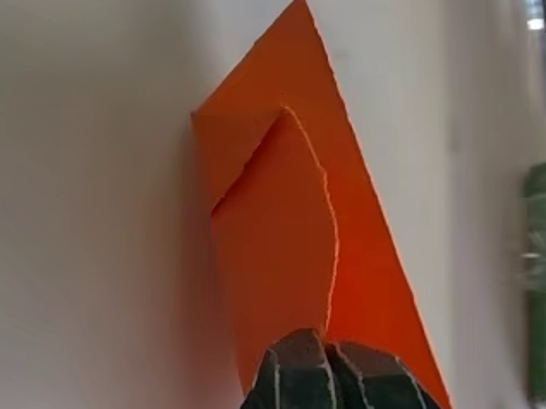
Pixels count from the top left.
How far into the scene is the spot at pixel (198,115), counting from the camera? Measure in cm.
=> approximately 17.3 cm
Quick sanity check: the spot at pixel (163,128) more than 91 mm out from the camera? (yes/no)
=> yes
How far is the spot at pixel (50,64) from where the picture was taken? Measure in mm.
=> approximately 143 mm
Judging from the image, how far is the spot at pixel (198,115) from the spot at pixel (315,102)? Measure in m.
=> approximately 0.043 m
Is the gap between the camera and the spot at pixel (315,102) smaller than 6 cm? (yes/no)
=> no
